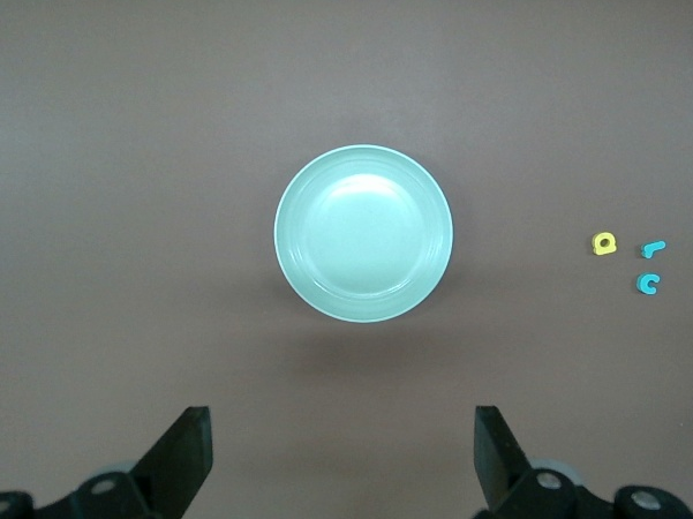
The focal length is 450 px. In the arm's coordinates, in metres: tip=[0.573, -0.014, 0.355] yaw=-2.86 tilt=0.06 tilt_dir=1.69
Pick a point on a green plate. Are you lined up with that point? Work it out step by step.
Green plate: pixel (364, 230)
Where the gripper would land: (367, 254)
Offset right in the image ≈ -0.002 m
Offset up in the image ≈ 0.029 m
Image right, in the arm's axes = (cos(yaw), sin(yaw)) = (cos(-2.86), sin(-2.86)) = (-0.961, -0.278)
Image up, in the arm's axes = (-sin(yaw), cos(yaw)) = (0.278, -0.961)
Move = offset right · image right + offset up · image up = -0.002 · (-0.961, -0.278) + 0.029 · (0.278, -0.961) = (0.010, -0.027) m
Goal = tip + move = (0.573, -0.014) + (0.010, -0.027) = (0.583, -0.041) m
Distance to move = √(0.010² + (-0.027)²) = 0.029 m
Lined up (within 0.02 m)? 0.029 ≥ 0.02, so no
